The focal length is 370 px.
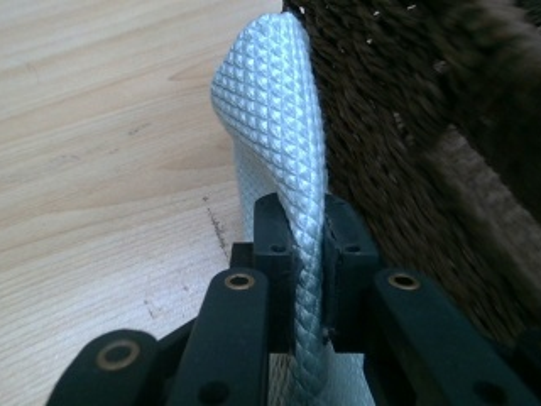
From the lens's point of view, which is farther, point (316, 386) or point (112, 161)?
point (112, 161)

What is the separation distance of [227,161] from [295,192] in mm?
114

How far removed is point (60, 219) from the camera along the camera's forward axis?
0.593 feet

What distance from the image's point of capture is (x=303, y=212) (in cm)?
8.9

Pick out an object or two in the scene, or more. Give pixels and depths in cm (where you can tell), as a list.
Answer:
- cloth (274, 110): 9.1 cm
- basket wall (428, 127)

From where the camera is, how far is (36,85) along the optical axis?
210 millimetres

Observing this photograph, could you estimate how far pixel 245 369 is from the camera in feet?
0.170

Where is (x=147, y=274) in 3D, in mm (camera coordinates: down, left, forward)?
(34, 59, 173)

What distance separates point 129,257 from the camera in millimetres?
176

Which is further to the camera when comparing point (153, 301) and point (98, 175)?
point (98, 175)

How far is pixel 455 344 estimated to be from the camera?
0.056m

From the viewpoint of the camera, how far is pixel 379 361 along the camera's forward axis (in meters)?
0.072

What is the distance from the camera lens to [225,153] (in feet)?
0.657

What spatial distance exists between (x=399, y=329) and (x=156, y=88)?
197 millimetres

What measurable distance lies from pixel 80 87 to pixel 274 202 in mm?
173

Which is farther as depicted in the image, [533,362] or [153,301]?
[153,301]

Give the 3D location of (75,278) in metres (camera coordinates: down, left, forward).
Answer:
(0.036, 0.093, 0.170)

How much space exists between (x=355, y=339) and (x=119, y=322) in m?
0.123
